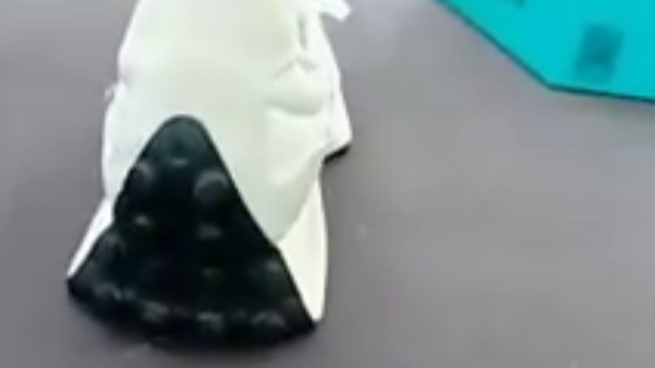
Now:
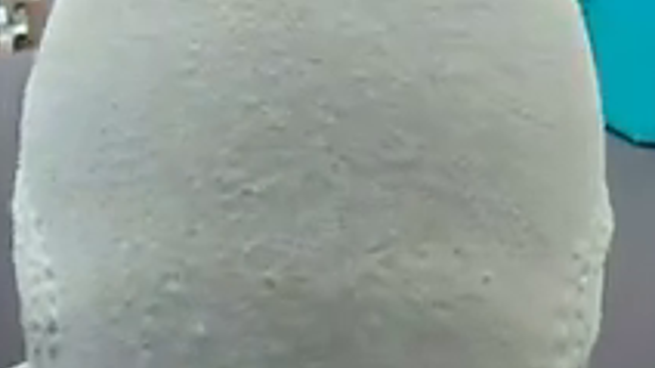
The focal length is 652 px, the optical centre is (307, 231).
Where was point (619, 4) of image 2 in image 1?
out of view
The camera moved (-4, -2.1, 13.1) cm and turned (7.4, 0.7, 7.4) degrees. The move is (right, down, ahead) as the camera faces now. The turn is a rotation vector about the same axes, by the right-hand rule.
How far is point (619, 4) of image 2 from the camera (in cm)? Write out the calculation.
Match in image 1: out of view, so can't triangulate
Depth by eye ≈ 39.1 cm
